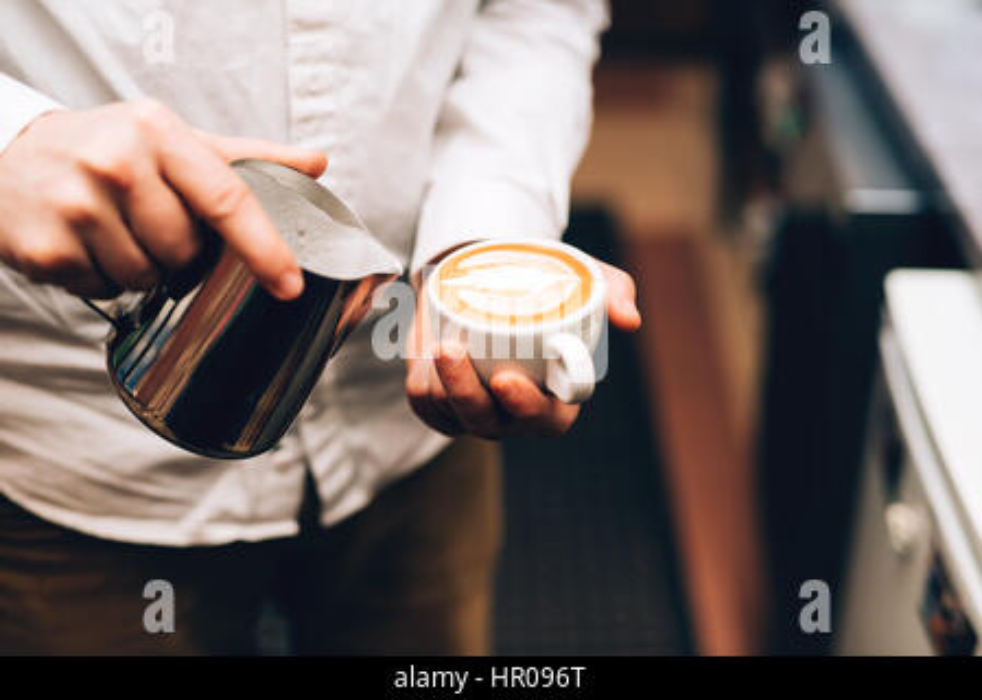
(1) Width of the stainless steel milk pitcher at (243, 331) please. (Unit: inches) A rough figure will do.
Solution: about 3 in
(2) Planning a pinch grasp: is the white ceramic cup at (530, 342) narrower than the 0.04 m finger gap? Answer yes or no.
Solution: no
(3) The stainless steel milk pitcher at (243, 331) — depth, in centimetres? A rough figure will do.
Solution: about 72 cm
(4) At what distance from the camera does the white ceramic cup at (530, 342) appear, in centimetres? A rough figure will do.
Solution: about 73 cm
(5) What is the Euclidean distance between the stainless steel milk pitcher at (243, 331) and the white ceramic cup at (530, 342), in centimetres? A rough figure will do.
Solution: about 13 cm
